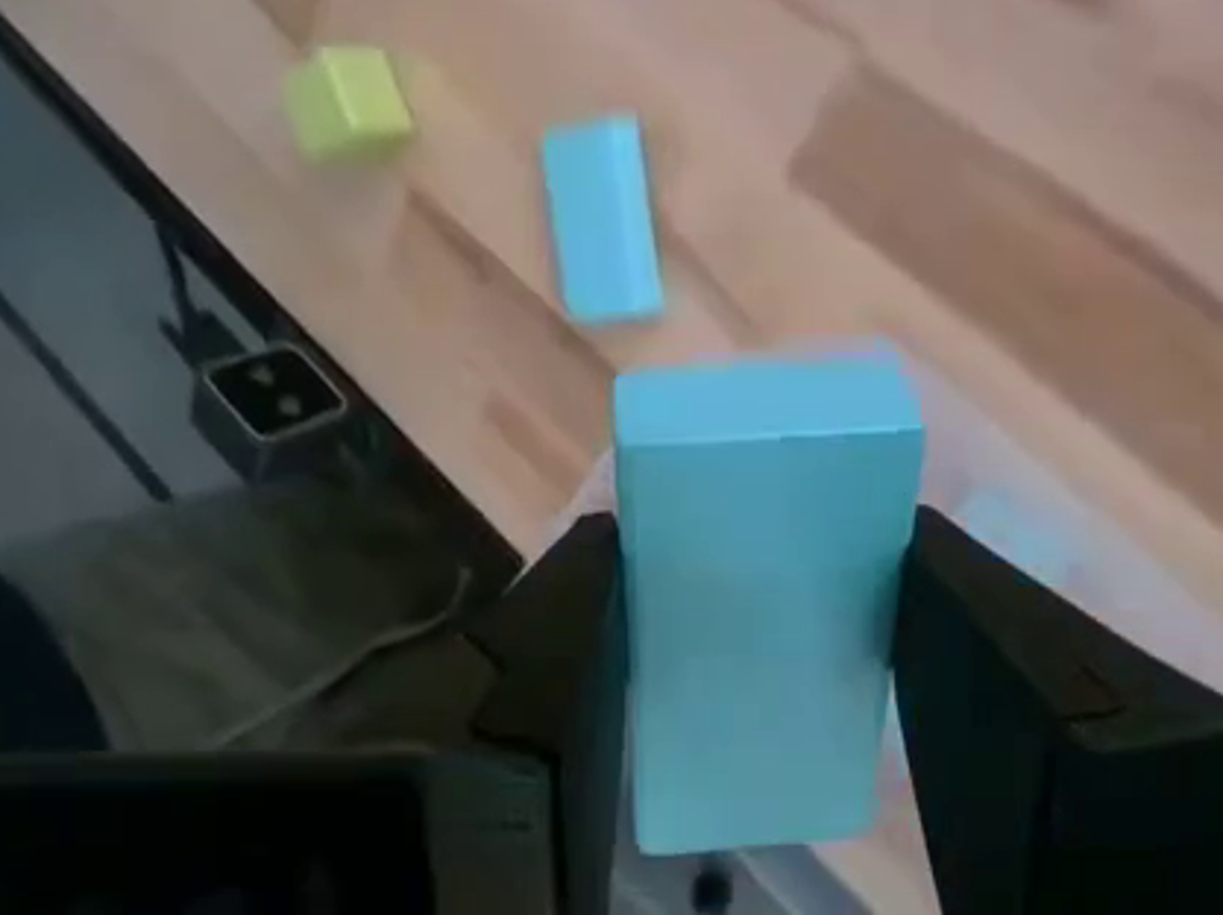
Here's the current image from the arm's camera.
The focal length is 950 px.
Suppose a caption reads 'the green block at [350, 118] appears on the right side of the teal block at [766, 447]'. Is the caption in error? yes
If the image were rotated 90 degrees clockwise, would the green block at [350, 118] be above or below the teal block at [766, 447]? above
